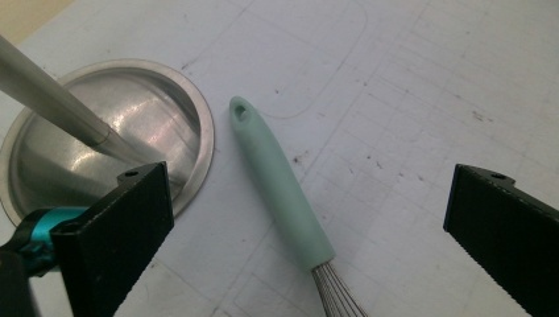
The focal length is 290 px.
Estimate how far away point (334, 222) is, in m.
0.189
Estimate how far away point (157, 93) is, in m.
0.216
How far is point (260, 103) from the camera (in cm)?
22.0
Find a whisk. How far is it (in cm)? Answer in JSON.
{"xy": [303, 234], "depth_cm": 17.5}
